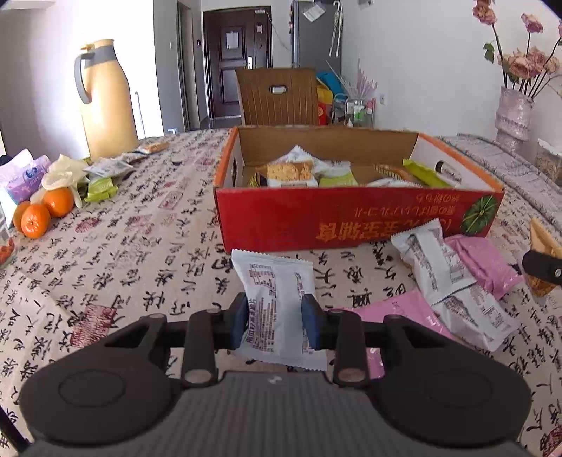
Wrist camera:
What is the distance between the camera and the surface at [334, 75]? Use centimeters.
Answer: 231.4 centimeters
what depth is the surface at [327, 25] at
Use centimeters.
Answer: 224.0 centimeters
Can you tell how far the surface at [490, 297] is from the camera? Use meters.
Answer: 0.166 meters
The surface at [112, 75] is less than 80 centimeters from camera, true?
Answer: yes
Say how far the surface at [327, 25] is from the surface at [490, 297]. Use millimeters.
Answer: 3220 millimeters
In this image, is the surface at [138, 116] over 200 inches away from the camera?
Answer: no
